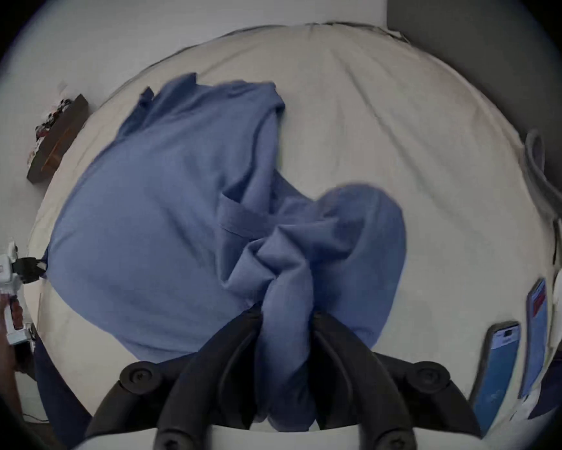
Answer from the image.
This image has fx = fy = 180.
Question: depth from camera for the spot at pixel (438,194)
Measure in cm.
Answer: About 11.7 cm.

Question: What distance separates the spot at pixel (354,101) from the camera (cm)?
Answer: About 17.4 cm.

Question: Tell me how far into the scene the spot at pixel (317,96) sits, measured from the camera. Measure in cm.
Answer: About 18.5 cm.

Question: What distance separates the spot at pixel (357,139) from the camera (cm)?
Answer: About 14.8 cm.

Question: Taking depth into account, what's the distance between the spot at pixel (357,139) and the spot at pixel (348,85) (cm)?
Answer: About 12.0 cm.

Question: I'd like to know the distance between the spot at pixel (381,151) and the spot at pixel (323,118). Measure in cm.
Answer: About 6.9 cm.

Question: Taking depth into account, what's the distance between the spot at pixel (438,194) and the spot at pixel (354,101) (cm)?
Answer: About 14.1 cm.

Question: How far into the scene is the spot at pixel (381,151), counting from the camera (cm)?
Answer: About 14.0 cm.

